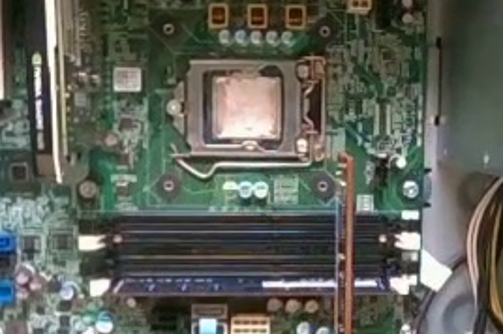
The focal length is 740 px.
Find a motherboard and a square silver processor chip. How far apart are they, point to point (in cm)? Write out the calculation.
Motherboard: at (158, 53), depth: about 35.6 cm
Square silver processor chip: at (246, 98), depth: about 35.5 cm
Gap in the image plane: about 4.8 cm
Depth gap = 35.6 - 35.5 = 0.1 cm
Straight-line distance = sqrt(gap in the image plane^2 + depth gap^2) = sqrt(4.8^2 + 0.1^2) = 4.8 cm
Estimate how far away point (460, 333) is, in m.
0.390
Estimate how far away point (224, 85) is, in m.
0.353
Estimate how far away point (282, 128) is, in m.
0.358
